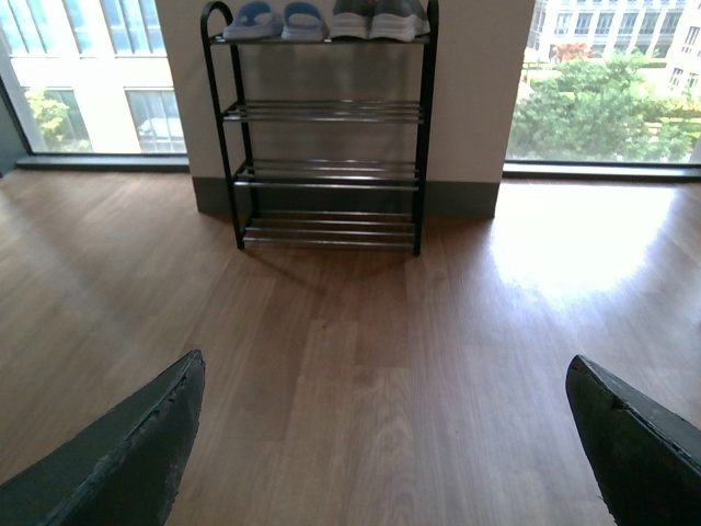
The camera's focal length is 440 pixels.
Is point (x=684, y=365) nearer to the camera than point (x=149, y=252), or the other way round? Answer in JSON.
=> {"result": "point (x=684, y=365)"}
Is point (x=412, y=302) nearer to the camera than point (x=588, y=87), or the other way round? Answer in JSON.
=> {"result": "point (x=412, y=302)"}
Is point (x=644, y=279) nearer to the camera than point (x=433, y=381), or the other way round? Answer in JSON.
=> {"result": "point (x=433, y=381)"}
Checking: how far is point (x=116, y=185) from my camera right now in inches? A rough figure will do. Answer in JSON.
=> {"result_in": 61}
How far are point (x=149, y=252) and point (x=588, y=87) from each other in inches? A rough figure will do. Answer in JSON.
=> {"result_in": 58}
